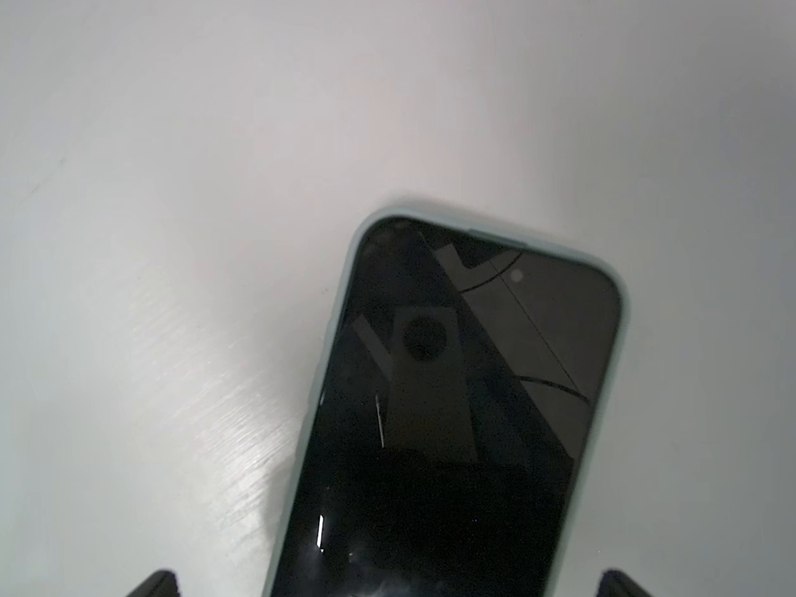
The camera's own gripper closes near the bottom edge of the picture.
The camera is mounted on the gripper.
**For alignment with the phone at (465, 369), would you move the gripper left or right?**
The phone? right.

**How far in the gripper's pointing direction does the phone lie beyond the fingertips (mm)?**
39 mm along the approach axis.

**Up or down, going by the wrist camera, to point the end effector at the phone?**
It's up.

